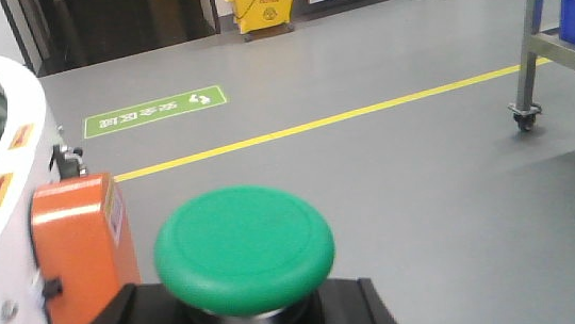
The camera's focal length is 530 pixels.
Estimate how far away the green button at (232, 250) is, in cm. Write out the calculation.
True size ~ 3.7 cm
Opposite edges: (154, 250), (333, 250)
Apparent size = 333 - 154 = 179 px
Depth = focal length * true size / apparent size = 530 * 3.7 / 179 = 11.0 cm
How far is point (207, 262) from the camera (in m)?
0.104
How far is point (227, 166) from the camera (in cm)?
221.7
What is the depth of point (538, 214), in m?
1.640
